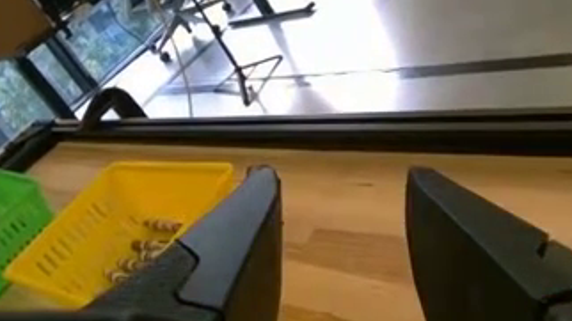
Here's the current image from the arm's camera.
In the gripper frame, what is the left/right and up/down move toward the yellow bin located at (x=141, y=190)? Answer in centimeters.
13.4 centimeters left, 17.4 centimeters down.
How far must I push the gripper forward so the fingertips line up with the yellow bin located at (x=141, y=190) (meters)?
Approximately 0.298 meters.
